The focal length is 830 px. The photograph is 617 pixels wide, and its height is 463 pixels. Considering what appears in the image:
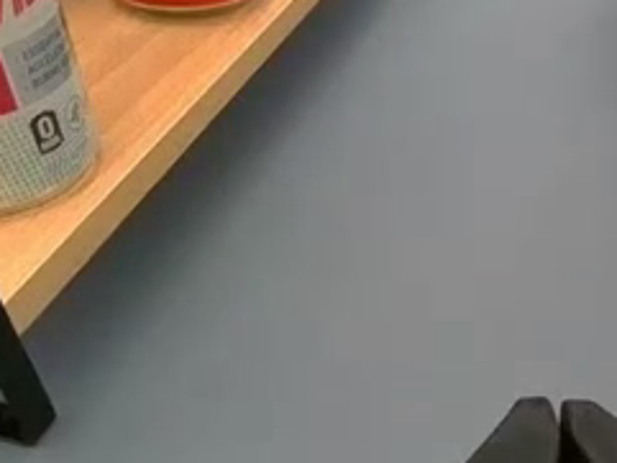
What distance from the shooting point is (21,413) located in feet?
0.778

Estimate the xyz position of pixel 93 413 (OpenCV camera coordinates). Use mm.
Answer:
(-60, 53, 252)

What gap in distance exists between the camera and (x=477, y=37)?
0.428 meters

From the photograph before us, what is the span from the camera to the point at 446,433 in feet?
0.763

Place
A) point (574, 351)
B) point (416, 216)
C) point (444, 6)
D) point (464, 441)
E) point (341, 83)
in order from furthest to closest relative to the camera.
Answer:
point (444, 6)
point (341, 83)
point (416, 216)
point (574, 351)
point (464, 441)

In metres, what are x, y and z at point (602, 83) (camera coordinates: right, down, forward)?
(0.141, -0.072, 0.387)

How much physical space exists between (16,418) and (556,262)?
0.177 meters

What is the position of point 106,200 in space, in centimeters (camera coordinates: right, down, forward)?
(-5.7, -0.8, 26.1)

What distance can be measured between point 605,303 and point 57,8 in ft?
0.615

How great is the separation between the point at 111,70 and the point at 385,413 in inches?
6.27

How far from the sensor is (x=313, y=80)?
0.400 m

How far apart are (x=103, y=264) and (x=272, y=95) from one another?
125 millimetres

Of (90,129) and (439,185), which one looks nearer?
(90,129)

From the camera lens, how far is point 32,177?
0.253 m

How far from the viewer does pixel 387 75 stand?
0.400 meters

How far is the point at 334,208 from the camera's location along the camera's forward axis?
322 millimetres

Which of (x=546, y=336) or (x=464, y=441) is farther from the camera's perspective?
(x=546, y=336)

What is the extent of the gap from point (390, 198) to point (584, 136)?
0.097 m

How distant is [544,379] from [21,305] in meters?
0.148

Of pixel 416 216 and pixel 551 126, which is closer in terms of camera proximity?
pixel 416 216

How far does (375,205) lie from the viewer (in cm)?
32.0

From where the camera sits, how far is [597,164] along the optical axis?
33.4 cm

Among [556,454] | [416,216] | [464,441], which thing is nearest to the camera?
[556,454]
